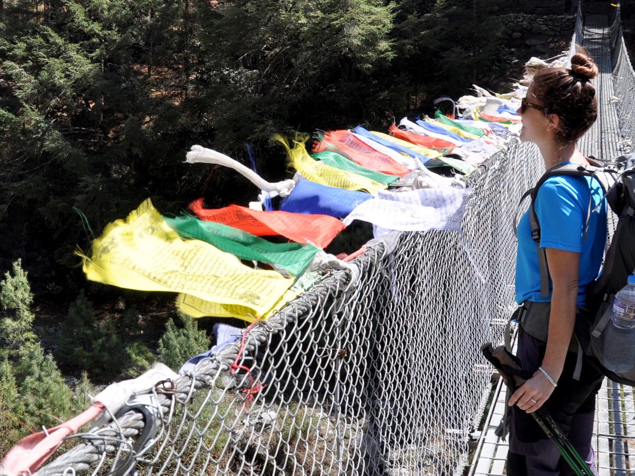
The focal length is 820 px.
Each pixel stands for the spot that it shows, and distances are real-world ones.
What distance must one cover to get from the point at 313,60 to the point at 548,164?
593 inches

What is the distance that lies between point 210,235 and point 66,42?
18.4 metres

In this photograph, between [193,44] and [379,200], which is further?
[193,44]

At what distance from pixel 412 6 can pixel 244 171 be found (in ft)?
54.4

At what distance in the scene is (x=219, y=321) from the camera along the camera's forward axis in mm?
16827

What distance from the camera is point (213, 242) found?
2198 millimetres

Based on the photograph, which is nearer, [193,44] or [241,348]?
[241,348]

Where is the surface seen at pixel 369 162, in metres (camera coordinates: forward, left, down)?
(4.01, -0.25, -0.37)

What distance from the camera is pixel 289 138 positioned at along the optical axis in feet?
54.4

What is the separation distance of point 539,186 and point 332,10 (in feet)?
48.4

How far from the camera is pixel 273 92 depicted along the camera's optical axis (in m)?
17.6

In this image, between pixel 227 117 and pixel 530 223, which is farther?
pixel 227 117

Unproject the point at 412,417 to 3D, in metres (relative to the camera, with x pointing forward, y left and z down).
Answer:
(2.63, -0.29, 0.55)

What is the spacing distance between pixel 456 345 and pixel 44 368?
46.5 ft

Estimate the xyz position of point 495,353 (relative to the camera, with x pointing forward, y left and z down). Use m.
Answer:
(2.15, -0.44, 0.29)

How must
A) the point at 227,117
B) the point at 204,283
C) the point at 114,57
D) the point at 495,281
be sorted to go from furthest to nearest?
the point at 114,57
the point at 227,117
the point at 495,281
the point at 204,283

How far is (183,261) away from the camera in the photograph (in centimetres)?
202

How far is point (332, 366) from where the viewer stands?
215 centimetres

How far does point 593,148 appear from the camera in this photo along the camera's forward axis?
929 centimetres

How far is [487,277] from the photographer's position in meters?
3.73

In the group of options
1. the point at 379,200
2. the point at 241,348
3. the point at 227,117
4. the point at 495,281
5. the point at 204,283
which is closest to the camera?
the point at 241,348

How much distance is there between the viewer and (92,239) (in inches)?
80.1

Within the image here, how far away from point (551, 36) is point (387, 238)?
70.0 feet
